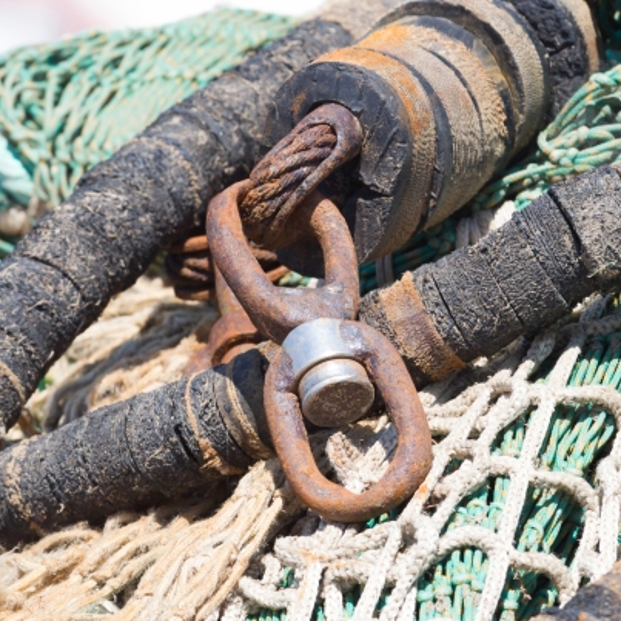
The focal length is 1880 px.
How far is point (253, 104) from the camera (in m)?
1.394
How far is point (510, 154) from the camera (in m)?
1.300
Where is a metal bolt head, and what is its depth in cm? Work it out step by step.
Pixel: (336, 393)
Edges: (301, 404), (370, 382)
Size in the image = √((370 - 301)² + (404 - 382)²) = 72 px
Actual size ≈ 4.0 cm
Depth = focal length × actual size / size in the image = 1880 × 4.0 / 72 = 104.4 cm
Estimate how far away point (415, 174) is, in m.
1.173
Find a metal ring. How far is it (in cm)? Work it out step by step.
Pixel: (396, 409)
Edges: (342, 322), (362, 520)
Size in the image = √((362 - 342)² + (520 - 322)²) = 199 px
Actual size ≈ 11.2 cm
Depth = focal length × actual size / size in the image = 1880 × 11.2 / 199 = 105.8 cm
